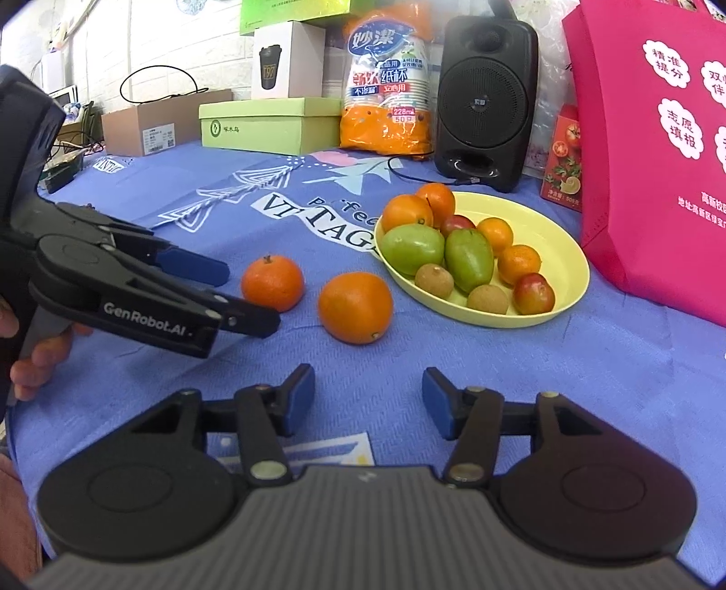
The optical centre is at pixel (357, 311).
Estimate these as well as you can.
Provide the 3D position vector of the speaker in the camera's frame, axes x right, y down, z forward, in cm.
Answer: 14.9, -27.6, 31.5
